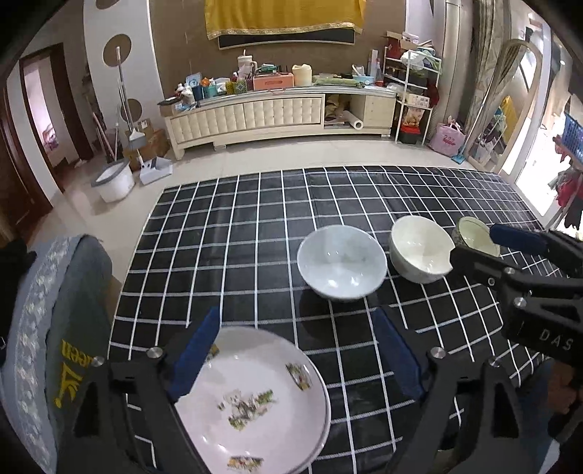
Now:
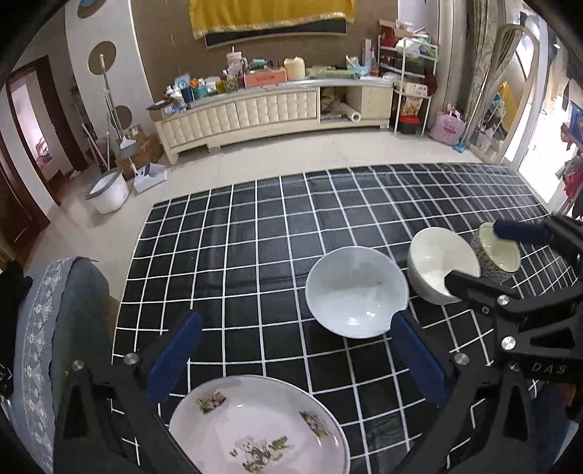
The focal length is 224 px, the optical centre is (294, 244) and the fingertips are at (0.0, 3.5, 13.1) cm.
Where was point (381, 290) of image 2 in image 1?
[365, 265]
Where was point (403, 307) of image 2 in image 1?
[383, 278]
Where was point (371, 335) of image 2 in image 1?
[355, 297]
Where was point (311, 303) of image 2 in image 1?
[301, 270]
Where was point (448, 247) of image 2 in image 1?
[430, 235]
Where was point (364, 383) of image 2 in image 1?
[347, 348]
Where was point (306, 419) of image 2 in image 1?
[291, 371]
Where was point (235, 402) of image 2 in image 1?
[227, 355]
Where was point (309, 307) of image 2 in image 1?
[300, 274]
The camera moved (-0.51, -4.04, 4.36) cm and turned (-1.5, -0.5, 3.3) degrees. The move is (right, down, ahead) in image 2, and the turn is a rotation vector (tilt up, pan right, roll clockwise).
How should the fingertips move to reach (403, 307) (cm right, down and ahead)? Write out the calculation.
Same point in image 1: (383, 278)
Lens distortion: too large to triangulate
Depth ≈ 21.3 cm
Right of the camera ≈ 11.6 cm
Down from the camera ≈ 6.7 cm
Offset = (right, down, depth) - fingertips = (11.6, 6.7, 21.3) - (0.0, 3.5, 13.1) = (11.6, 3.2, 8.2) cm
Between the fingers? no
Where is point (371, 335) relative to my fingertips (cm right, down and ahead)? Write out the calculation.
Same point in image 1: (355, 297)
Lens distortion: too large to triangulate
Depth ≈ 19.9 cm
Right of the camera ≈ 7.6 cm
Down from the camera ≈ 9.0 cm
Offset = (right, down, depth) - fingertips = (7.6, 9.0, 19.9) - (0.0, 3.5, 13.1) = (7.6, 5.5, 6.8) cm
Between the fingers? no
